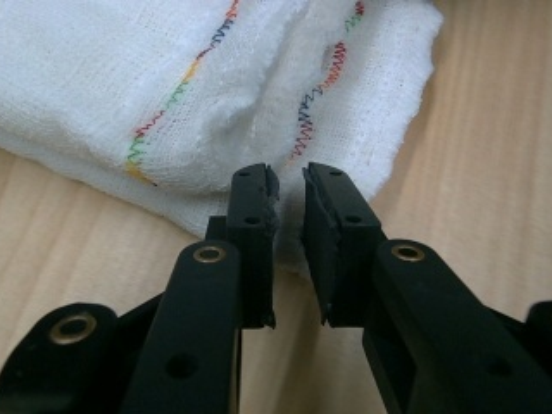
Between the spot at pixel (285, 230) and the spot at pixel (392, 313), the greater distance from the camera belongs to the spot at pixel (285, 230).
Measured from the camera, the spot at pixel (214, 85) is 10.2 cm away.
As the crow flies, the spot at pixel (392, 313) to the spot at pixel (418, 33) is 9.6 cm.
The Euclidean distance from the spot at pixel (137, 31) to the spot at pixel (214, 85) measures 3.8 cm.
